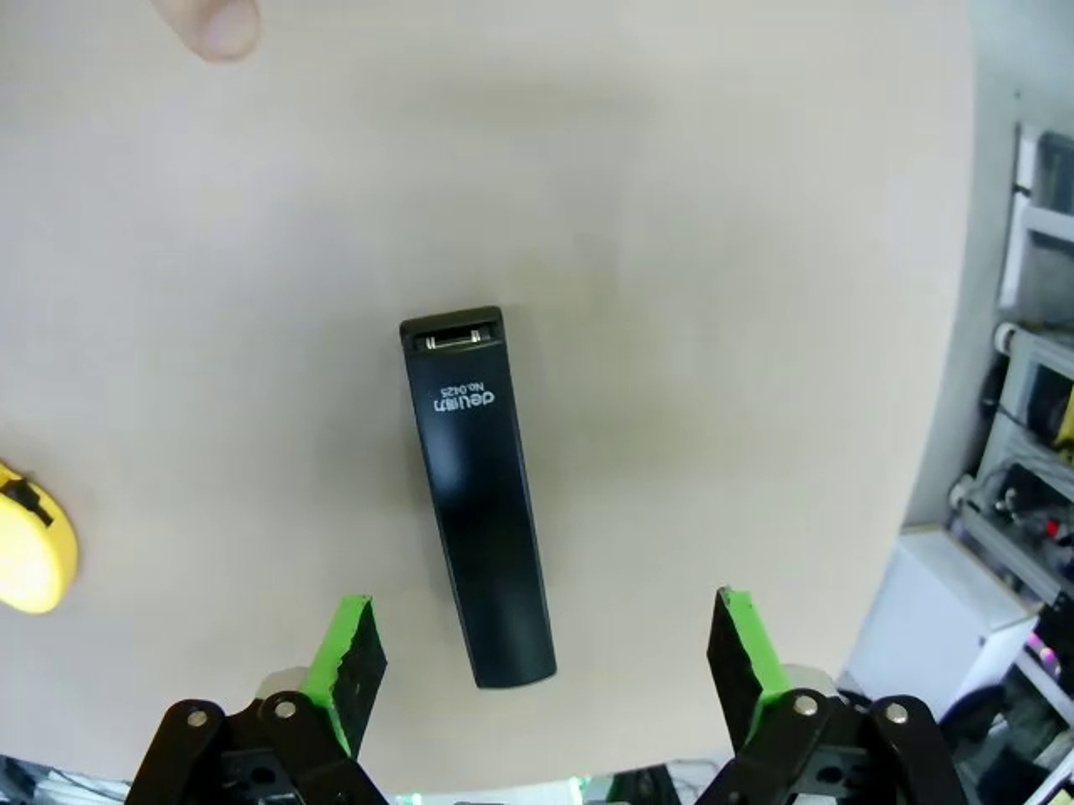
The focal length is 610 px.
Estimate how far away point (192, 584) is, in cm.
21.5
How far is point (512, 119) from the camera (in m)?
0.169
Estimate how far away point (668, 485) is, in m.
0.232
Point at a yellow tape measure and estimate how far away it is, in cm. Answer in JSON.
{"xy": [31, 537], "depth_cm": 17.0}
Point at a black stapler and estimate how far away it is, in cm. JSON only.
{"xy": [479, 490], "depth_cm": 16.8}
